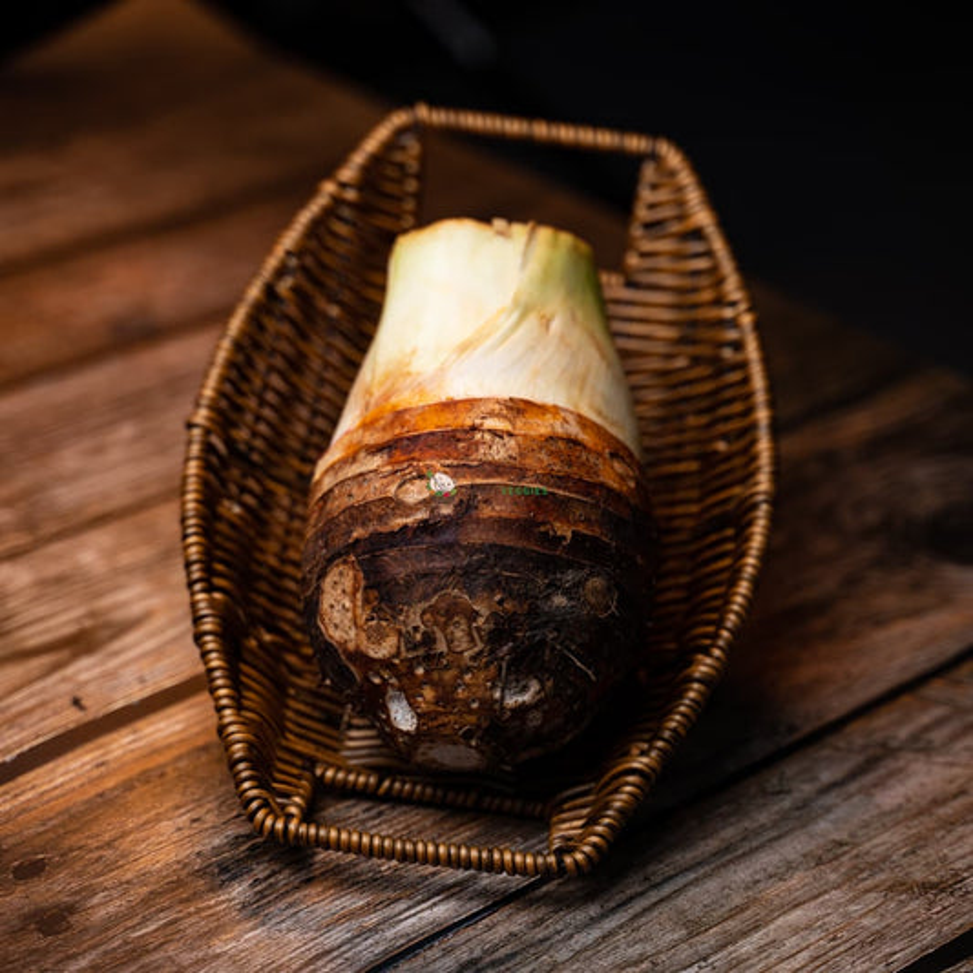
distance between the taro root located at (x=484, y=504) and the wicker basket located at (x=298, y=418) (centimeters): 16.0
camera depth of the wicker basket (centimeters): 77.4
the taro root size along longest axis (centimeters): 18.2
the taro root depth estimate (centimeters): 63.7
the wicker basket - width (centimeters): 22.2
